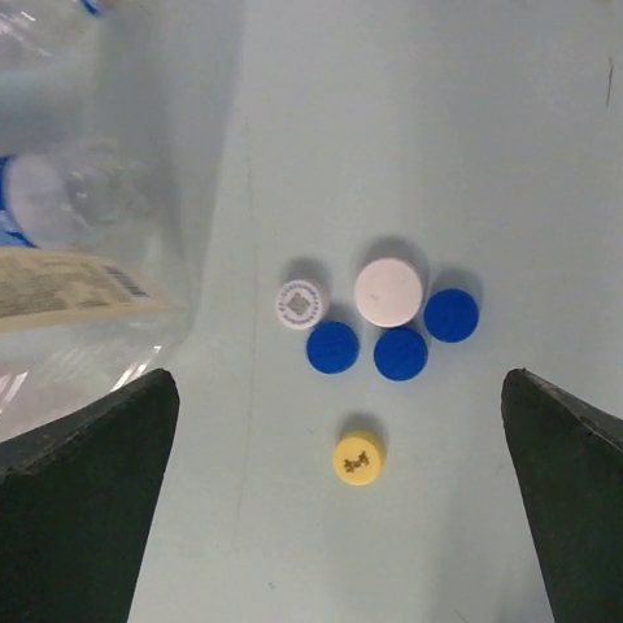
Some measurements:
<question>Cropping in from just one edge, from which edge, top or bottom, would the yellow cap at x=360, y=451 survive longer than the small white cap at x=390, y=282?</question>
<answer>Top.</answer>
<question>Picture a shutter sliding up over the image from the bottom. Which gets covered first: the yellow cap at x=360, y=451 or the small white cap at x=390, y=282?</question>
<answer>The yellow cap.</answer>
